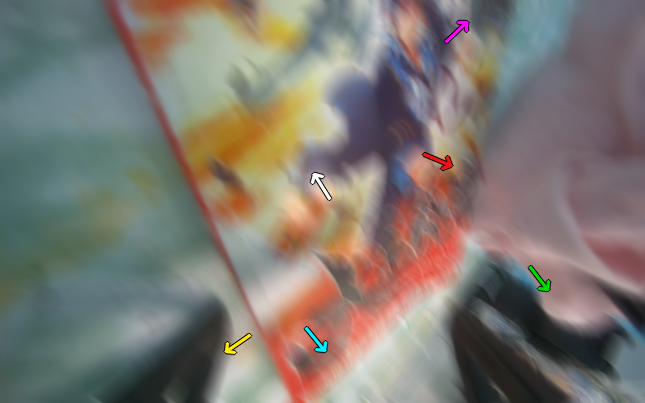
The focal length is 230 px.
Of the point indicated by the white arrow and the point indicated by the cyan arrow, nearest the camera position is the point indicated by the white arrow.
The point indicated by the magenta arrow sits 10.8 centimeters from the camera.
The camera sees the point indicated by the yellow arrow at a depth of 10.0 centimeters.
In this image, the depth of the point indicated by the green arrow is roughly 13.0 centimeters.
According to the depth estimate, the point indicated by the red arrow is 14.1 centimeters from the camera.
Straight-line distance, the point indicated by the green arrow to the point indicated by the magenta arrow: 14.4 centimeters.
